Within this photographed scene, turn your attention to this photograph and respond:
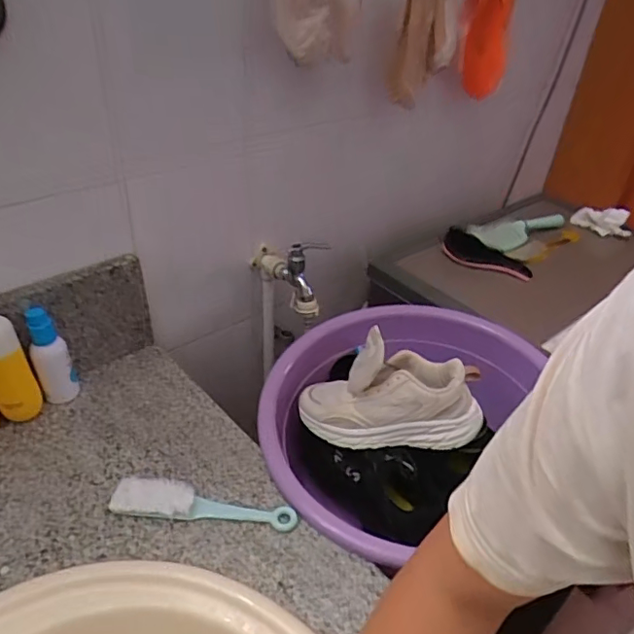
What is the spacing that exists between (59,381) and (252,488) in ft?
0.989

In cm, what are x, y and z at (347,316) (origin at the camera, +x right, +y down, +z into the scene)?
(4.9, -0.1, 86.2)

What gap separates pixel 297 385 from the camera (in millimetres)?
816

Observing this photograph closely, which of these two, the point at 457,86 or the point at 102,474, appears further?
the point at 457,86

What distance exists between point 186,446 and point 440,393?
1.088 feet

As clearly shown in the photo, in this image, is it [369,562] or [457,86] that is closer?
[369,562]

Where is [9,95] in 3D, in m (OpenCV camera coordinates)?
(-0.499, -0.359, 0.889)

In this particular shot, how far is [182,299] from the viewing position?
2.996 feet

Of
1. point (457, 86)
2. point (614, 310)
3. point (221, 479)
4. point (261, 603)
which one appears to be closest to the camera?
point (614, 310)

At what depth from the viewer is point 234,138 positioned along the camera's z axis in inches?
33.56

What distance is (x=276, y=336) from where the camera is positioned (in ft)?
3.404

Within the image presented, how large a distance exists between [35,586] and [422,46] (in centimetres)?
87.8

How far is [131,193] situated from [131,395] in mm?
274

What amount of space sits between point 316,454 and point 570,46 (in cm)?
109.7

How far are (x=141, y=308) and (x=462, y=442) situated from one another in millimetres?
492

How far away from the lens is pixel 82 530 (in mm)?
591

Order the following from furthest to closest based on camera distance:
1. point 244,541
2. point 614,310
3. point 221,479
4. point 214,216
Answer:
point 214,216 > point 221,479 > point 244,541 > point 614,310

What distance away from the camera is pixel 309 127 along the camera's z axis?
0.950 meters

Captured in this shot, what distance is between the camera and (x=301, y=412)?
2.486 ft

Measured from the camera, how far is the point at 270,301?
3.214ft

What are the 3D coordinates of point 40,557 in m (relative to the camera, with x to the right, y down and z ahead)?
(-0.288, 0.251, 0.565)

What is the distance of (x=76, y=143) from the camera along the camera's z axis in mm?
1014

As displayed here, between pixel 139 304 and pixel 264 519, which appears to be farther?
pixel 139 304
